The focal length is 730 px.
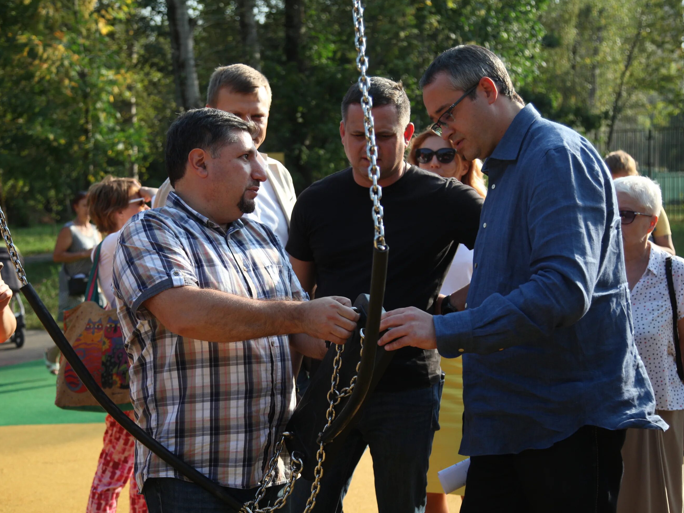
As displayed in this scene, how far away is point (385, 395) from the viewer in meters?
2.91

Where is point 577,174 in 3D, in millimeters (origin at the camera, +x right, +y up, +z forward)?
(662, 230, 2050)

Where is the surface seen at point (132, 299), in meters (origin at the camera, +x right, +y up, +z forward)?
(-0.59, -0.12, 2.07)

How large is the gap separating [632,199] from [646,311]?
490 mm

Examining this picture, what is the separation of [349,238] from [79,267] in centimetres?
562

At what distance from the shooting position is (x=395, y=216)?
10.0ft

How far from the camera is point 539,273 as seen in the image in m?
1.94

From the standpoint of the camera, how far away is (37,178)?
14908 mm

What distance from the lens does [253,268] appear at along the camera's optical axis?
2330 millimetres

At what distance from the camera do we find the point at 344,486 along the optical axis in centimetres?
304

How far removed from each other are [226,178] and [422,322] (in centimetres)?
76

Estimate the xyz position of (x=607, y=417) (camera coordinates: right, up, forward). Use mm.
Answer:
(775, -470, 2129)

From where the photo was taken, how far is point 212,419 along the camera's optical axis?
2.15m

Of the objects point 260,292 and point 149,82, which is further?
point 149,82

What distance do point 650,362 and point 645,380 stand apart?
3.07ft

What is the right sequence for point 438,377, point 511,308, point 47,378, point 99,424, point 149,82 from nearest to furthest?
point 511,308
point 438,377
point 99,424
point 47,378
point 149,82

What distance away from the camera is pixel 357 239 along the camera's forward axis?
3093mm

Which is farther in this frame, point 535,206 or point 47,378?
point 47,378

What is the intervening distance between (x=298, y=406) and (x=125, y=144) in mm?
11615

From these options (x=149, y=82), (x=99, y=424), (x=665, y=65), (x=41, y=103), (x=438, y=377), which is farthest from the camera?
(x=665, y=65)

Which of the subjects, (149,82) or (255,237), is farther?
(149,82)

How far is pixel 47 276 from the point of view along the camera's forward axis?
17.5 m

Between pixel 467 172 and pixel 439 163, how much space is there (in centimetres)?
16
